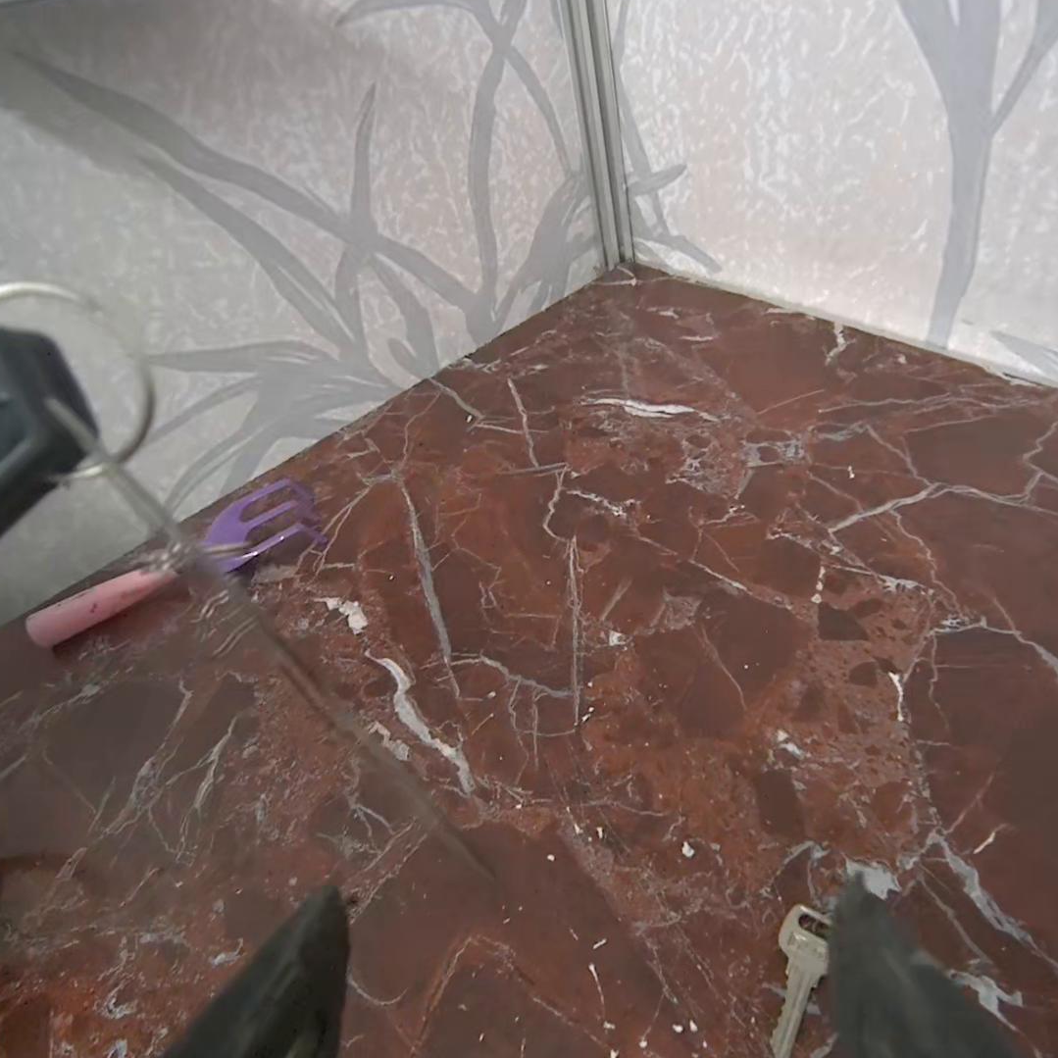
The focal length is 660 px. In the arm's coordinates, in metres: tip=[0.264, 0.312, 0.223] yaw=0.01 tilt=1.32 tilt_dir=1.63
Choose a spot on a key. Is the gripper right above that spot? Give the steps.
Key: pixel (797, 961)
Going straight down, the gripper lands: below the image
Error right in the image ~ 0.052 m
Error up in the image ~ 0.058 m
Image right, in the arm's axes = (cos(yaw), sin(yaw)) = (cos(0.01), sin(0.01)) = (1.000, 0.010)
Image up, in the arm's axes = (-sin(yaw), cos(yaw)) = (-0.010, 1.000)
Move = error right * image right + error up * image up = 0.052 * (1.000, 0.010) + 0.058 * (-0.010, 1.000) = (0.051, 0.059) m
Goal = tip + move = (0.264, 0.312) + (0.051, 0.059) = (0.315, 0.371) m
Distance to move = sqrt(0.051**2 + 0.059**2) = 0.078 m
Lined up (within 0.02 m)? 0.078 >= 0.02, so no
